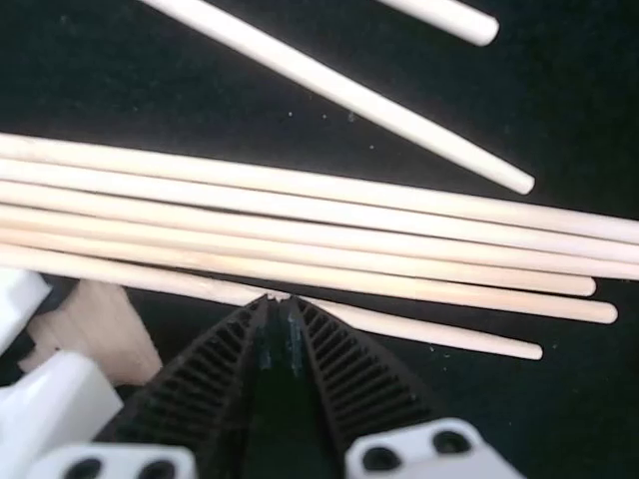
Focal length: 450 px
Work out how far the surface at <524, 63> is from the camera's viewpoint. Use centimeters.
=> About 10.5 cm.
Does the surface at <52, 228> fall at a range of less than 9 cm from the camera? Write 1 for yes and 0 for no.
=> 0
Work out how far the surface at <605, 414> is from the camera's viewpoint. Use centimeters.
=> About 16.0 cm.
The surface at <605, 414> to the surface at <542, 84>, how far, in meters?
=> About 0.123 m.
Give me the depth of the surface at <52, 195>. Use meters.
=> About 0.116 m.
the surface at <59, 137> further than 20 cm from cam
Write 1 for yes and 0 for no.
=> 0
